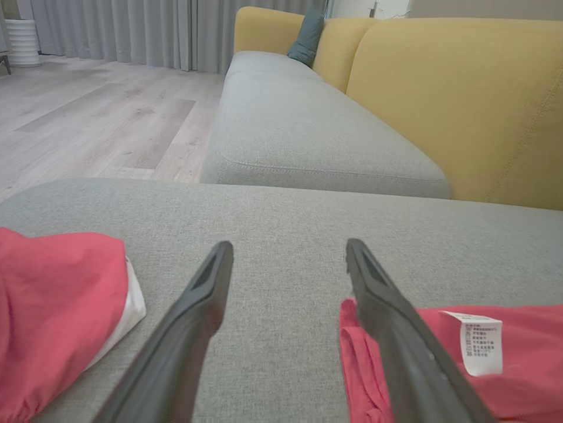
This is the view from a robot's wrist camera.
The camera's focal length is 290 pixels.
Input: Which is further off, pixel (88,32) or pixel (336,84)?
Output: pixel (88,32)
Input: Which is further off, pixel (172,62) or pixel (209,170)?
Output: pixel (172,62)
Input: Which is further off, pixel (467,363) or pixel (250,296)?
Output: pixel (250,296)
Input: Pixel (10,36) is how far from the camera? Report lengths in m.
Output: 2.29 metres
